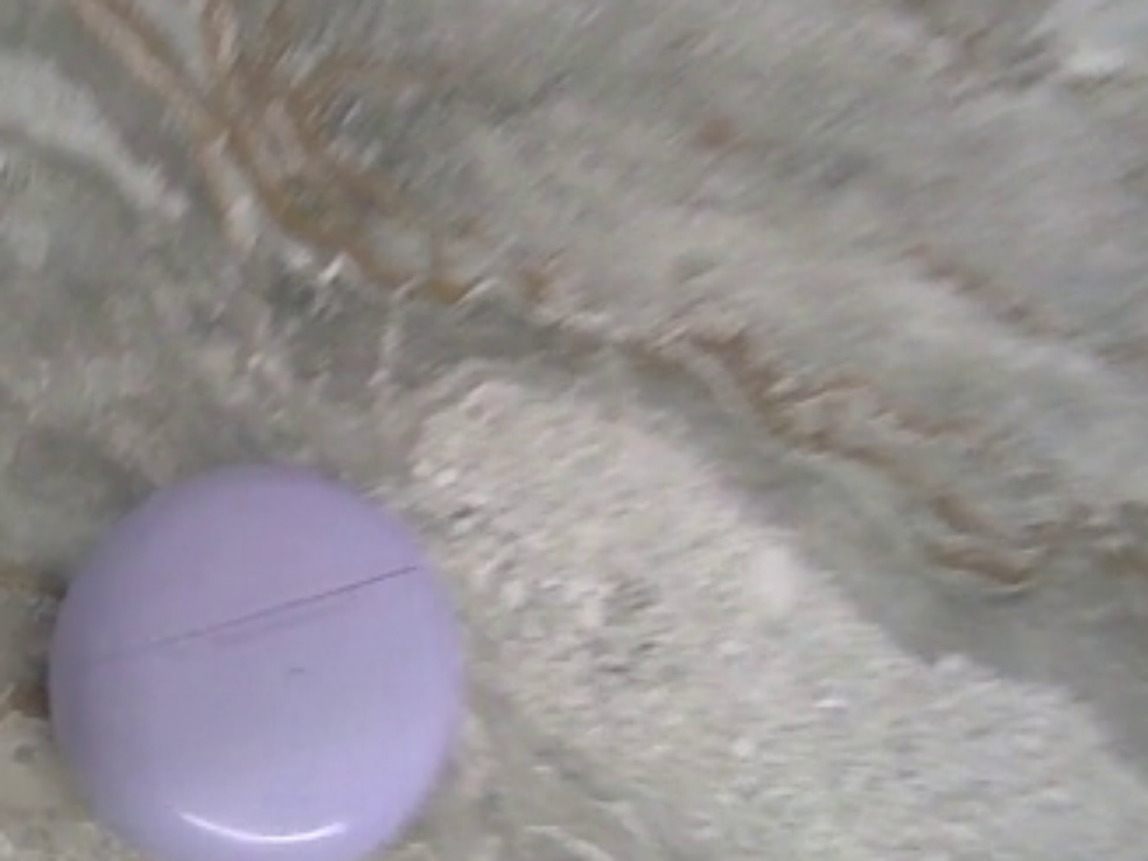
[request] What would you say the width of the lilac charging case at <253, 666> is? Answer in a sentence.
[reply] The breadth of the lilac charging case at <253, 666> is about 48 millimeters.
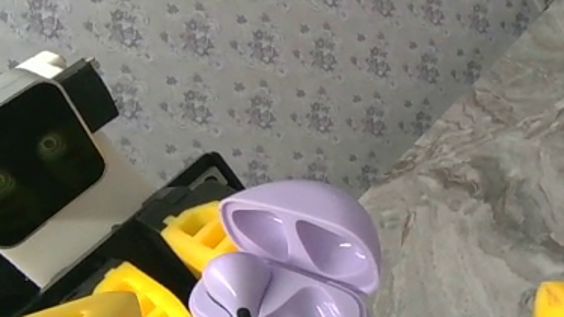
[request] What would you say the width of the earbud is? Answer in a sentence.
[reply] The breadth of the earbud is about 14 millimeters.
